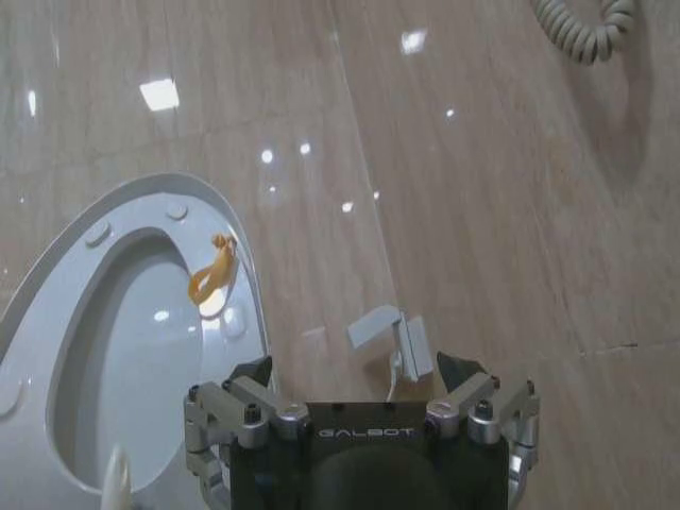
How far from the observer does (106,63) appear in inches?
38.29

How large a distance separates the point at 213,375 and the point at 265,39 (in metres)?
0.855

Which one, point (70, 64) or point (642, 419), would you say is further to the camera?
point (70, 64)

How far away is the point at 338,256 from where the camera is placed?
35.47 inches

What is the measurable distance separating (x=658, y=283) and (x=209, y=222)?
56.6 cm

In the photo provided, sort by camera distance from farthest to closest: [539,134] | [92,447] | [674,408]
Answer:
[92,447], [539,134], [674,408]

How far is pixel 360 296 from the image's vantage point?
876 mm

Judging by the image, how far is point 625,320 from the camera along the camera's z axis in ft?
0.902

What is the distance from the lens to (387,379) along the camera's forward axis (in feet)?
2.692

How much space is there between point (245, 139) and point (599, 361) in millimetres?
887

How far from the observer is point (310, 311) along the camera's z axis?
86.1 centimetres

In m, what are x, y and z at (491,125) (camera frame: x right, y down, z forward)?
(0.179, -0.120, 0.405)

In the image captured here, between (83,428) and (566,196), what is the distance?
65.3cm

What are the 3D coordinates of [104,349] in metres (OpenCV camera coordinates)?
(-0.382, 0.108, 0.548)

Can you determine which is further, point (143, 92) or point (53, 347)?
point (143, 92)

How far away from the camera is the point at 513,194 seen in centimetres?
38.6

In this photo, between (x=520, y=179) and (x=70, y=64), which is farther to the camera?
(x=70, y=64)

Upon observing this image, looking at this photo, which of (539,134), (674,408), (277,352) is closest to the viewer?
(674,408)

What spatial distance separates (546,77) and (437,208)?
275mm

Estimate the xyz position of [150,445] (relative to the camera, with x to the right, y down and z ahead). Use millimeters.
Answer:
(-282, 206, 502)

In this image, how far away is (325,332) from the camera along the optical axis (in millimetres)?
849

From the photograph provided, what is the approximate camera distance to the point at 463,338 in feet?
1.837

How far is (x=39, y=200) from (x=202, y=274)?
68.1cm
